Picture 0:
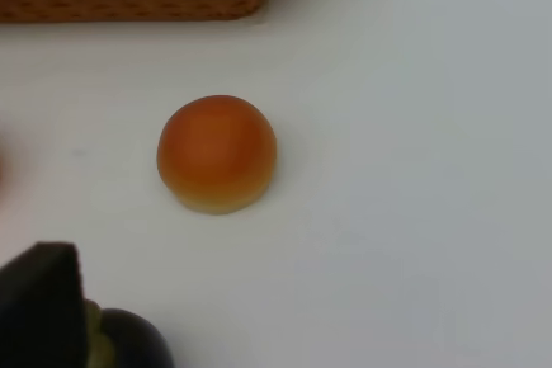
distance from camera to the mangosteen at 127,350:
33.9 cm
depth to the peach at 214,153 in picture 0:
41.2 cm
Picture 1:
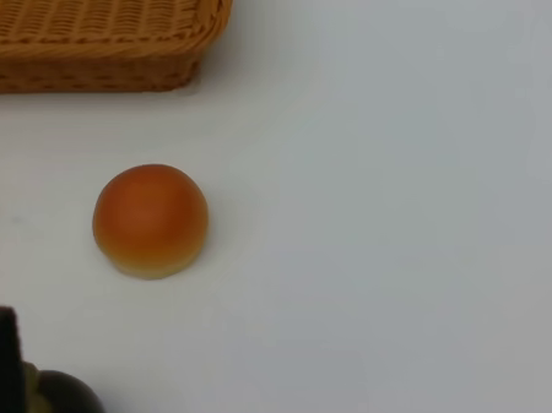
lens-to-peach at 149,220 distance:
41.2 cm
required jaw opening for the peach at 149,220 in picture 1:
6.5 cm
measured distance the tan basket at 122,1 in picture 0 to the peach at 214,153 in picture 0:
16.7 cm
